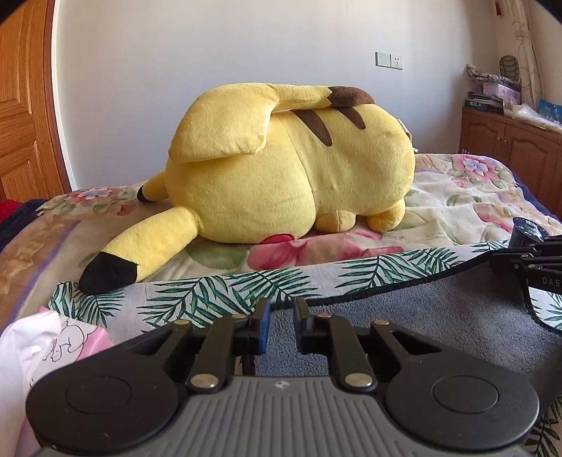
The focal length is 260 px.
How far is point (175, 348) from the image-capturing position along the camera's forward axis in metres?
0.073

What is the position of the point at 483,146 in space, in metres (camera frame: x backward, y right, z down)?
(-1.133, 1.180, -0.579)

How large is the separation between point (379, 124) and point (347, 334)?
13.28 inches

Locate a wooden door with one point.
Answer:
(21, 105)

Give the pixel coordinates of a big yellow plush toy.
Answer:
(288, 165)

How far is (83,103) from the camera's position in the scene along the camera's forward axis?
95.2cm

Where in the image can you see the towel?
[422,316]

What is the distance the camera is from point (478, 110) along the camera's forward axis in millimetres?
1083

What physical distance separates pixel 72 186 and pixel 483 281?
179.0 centimetres

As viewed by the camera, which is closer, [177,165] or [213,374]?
[213,374]

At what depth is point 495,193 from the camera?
49.7cm

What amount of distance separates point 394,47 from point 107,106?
61.71 inches

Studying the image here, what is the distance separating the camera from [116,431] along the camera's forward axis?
3.5cm

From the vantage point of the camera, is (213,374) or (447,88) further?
(447,88)

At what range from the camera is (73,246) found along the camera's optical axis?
32.8 cm

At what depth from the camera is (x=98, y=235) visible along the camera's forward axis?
370 millimetres

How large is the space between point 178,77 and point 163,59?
134mm

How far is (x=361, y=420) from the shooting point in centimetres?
4.5

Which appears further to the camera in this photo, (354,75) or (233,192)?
(354,75)

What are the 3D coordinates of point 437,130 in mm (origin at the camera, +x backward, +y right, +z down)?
(-1290, 939, -694)
